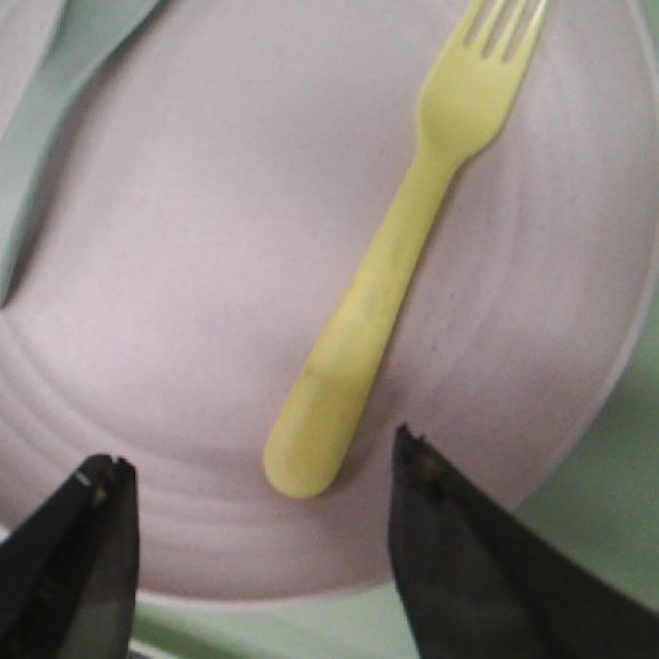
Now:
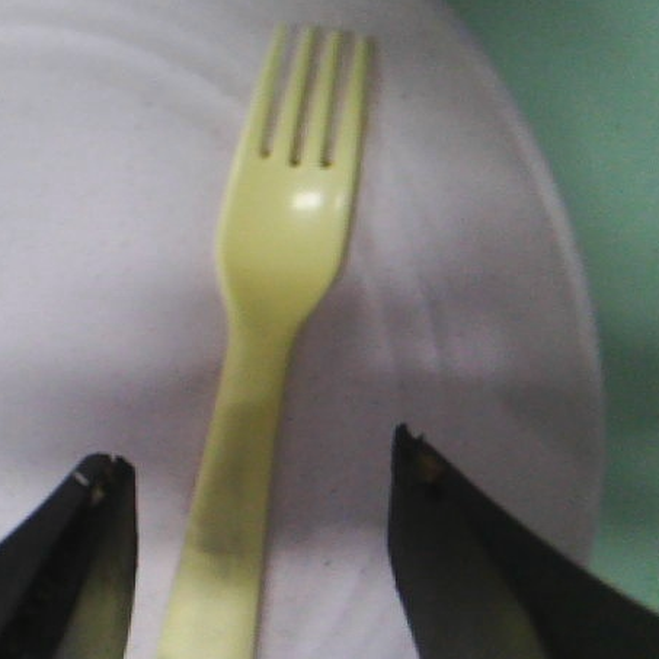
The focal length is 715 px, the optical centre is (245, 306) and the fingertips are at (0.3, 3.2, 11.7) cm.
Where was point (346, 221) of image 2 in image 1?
[509, 104]
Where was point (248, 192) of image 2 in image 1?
[447, 69]
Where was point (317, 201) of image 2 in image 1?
[493, 85]
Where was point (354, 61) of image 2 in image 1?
out of view
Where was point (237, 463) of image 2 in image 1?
[399, 238]
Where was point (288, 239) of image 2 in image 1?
[467, 107]
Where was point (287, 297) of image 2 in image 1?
[457, 144]
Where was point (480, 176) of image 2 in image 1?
[611, 90]
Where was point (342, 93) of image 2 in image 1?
[528, 16]
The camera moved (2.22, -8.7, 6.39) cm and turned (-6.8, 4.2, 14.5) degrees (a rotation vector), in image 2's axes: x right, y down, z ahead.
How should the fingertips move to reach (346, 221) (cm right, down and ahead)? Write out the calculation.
Same point in image 1: (509, 104)
Lens distortion: small
Corrected for the turn = (509, 104) rotated by (6.8, -4.2, -14.5) degrees = (392, -41)
Shift in y = -41 − 221 = -262 px
Pixels from centre = -41 − 306 = -347 px
Depth = (focal length × move down − pixels from centre × move ahead) / shift = (715 × (-8.7) − (-347) × 6.39) / (-262) = (-6220.5 − (-2217.33)) / (-262) = -4003.17 / (-262) = 15.3 cm
Right of the camera = (x − centre x) × depth / focal length = (346 − 245) × 15.3 / 715 = 2.2 cm
Down from the camera = (y − centre y) × depth / focal length = (221 − 306) × 15.3 / 715 = -1.8 cm
Offset = (right, down, depth) − fingertips = (2.2, -1.8, 15.3) − (0.3, 3.2, 11.7) = (1.9, -5.0, 3.6) cm
Between the fingers? no
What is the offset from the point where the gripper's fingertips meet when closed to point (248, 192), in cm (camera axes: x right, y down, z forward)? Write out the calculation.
Same point in image 1: (447, 69)
Lens distortion: small
Corrected for the turn = (447, 69) rotated by (6.8, -4.2, -14.5) degrees = (322, -63)
Shift in y = -63 − 192 = -255 px
Pixels from centre = -63 − 306 = -369 px
Depth = (focal length × move down − pixels from centre × move ahead) / shift = (715 × (-8.7) − (-369) × 6.39) / (-255) = (-6220.5 − (-2357.91)) / (-255) = -3862.59 / (-255) = 15.1 cm
Right of the camera = (x − centre x) × depth / focal length = (248 − 245) × 15.1 / 715 = 0.1 cm
Down from the camera = (y − centre y) × depth / focal length = (192 − 306) × 15.1 / 715 = -2.4 cm
Offset = (right, down, depth) − fingertips = (0.1, -2.4, 15.1) − (0.3, 3.2, 11.7) = (-0.2, -5.6, 3.4) cm
Between the fingers? no
